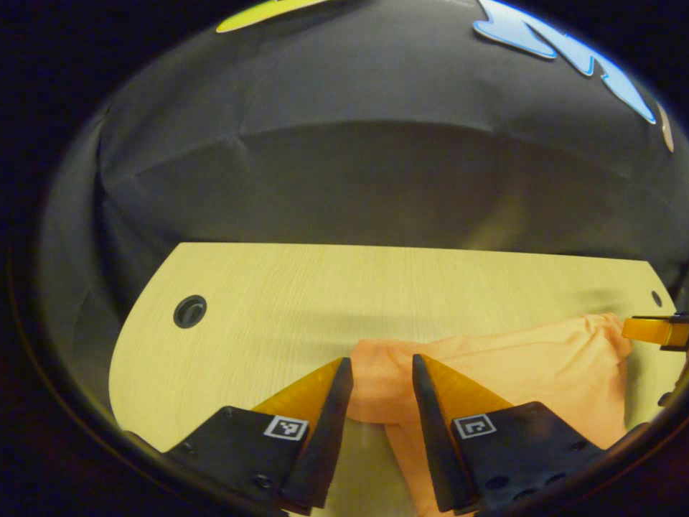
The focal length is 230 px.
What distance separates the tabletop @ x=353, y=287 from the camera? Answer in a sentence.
From the viewpoint of this photo, the tabletop @ x=353, y=287 is 0.28 metres away.
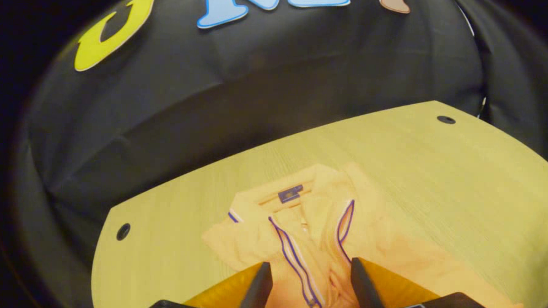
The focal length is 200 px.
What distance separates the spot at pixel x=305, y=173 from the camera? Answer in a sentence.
From the viewpoint of this photo, the spot at pixel x=305, y=173 is 0.31 metres away.
